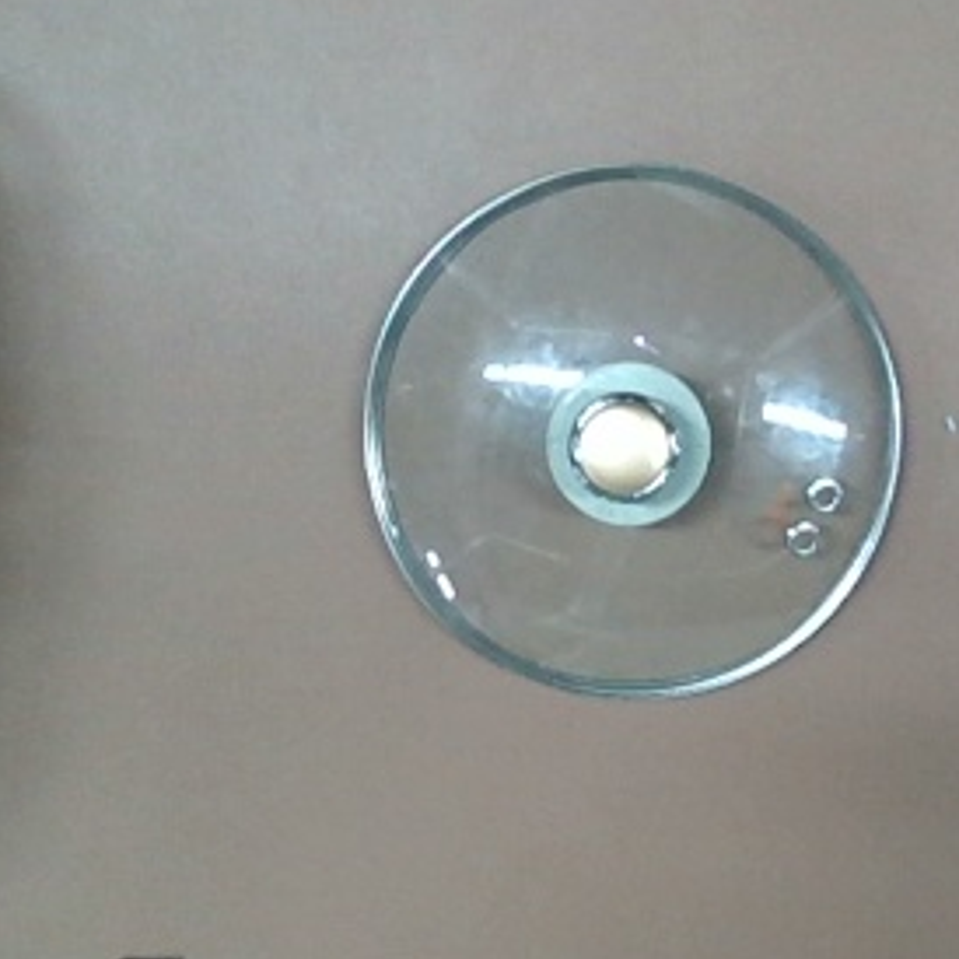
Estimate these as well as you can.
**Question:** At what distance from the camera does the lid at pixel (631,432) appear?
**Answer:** 22.0 in

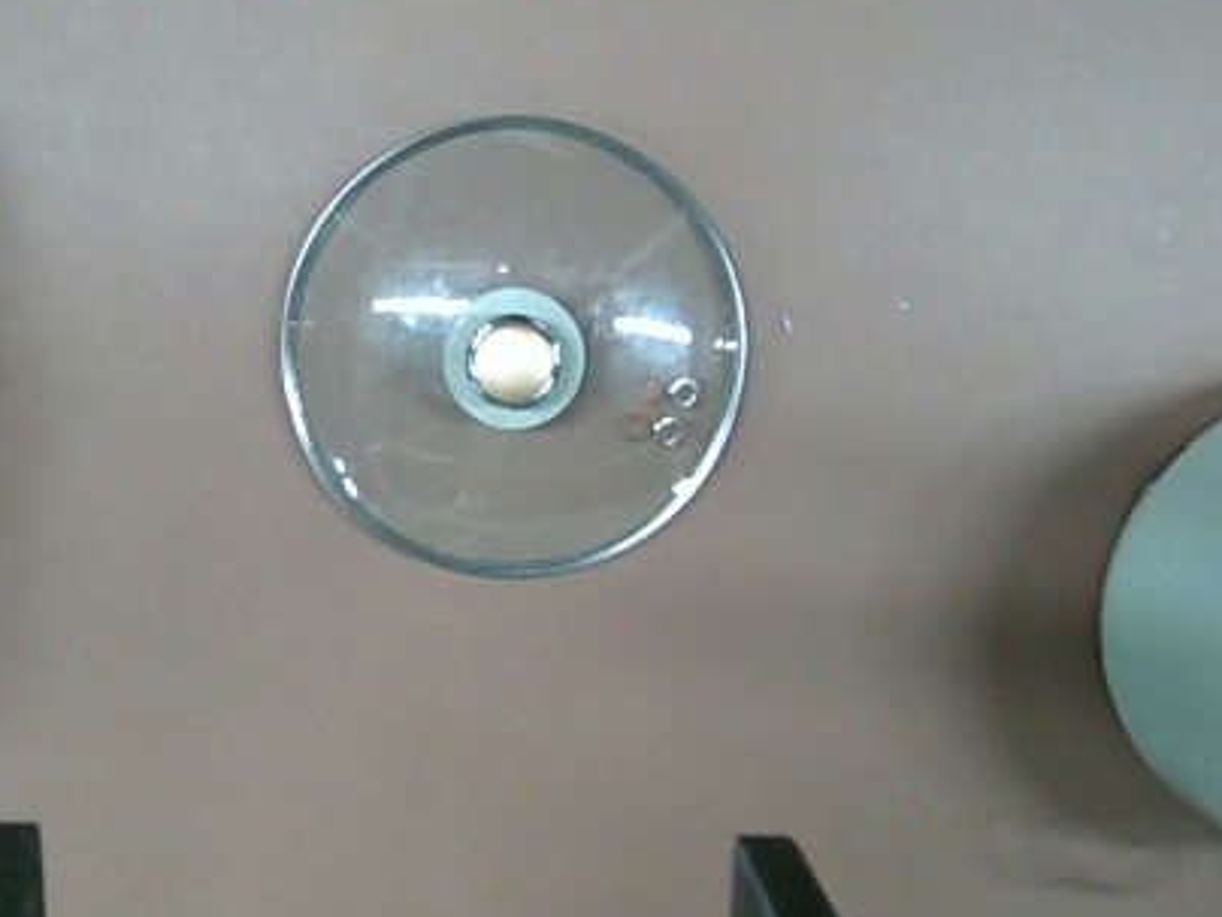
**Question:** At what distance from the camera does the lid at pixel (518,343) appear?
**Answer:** 22.0 in

